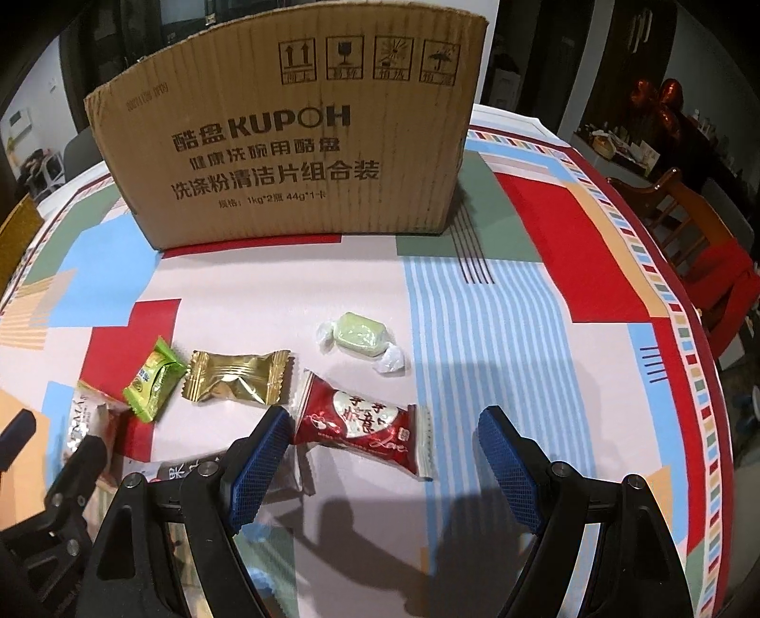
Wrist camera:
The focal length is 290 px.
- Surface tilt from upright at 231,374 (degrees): 83
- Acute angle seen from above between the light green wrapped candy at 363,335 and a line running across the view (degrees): 22
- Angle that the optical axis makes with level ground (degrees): 55
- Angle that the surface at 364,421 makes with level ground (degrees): 2
